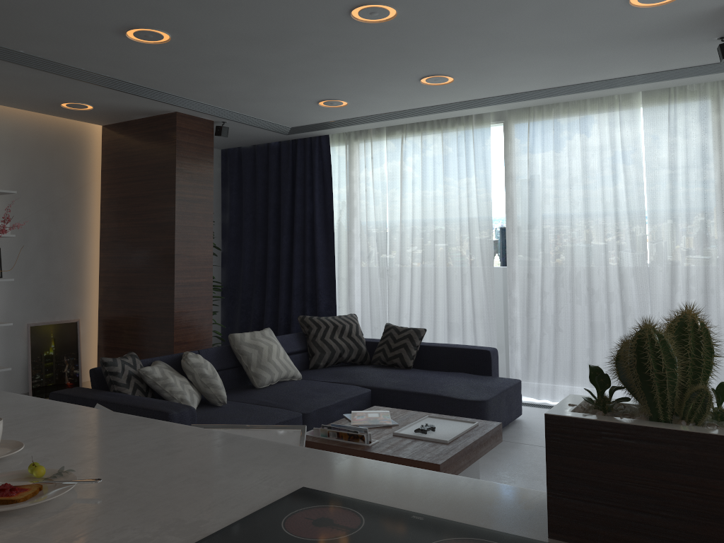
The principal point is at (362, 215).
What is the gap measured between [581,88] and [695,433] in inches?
170

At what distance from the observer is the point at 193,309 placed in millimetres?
5584

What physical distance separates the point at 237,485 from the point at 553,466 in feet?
2.14

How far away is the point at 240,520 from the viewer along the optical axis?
1.12 m

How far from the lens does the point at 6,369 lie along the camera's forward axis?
5.00 m

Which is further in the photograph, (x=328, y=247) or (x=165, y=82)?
(x=328, y=247)

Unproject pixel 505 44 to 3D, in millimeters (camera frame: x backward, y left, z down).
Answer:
(-3881, -890, -1062)

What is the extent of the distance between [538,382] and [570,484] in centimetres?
458

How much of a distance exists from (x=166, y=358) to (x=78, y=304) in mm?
2270

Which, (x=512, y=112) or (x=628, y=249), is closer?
(x=628, y=249)

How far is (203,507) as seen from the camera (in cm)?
119

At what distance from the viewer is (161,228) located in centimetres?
554

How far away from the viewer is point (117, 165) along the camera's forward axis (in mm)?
5909

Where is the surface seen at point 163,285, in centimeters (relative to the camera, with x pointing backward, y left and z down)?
(-549, 174, 61)

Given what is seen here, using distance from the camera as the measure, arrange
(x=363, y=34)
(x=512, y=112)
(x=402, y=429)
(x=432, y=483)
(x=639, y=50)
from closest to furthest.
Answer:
(x=432, y=483)
(x=402, y=429)
(x=363, y=34)
(x=639, y=50)
(x=512, y=112)

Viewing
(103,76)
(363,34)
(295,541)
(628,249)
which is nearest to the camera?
(295,541)

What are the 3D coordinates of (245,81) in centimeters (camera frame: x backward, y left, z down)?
(-463, 86, -99)

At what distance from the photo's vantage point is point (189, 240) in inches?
220

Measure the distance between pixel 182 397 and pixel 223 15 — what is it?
219cm

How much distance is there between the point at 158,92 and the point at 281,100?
962 millimetres

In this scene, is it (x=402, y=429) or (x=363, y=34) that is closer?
(x=402, y=429)

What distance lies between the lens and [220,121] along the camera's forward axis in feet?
19.5

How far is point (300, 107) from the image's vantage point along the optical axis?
5.43 meters
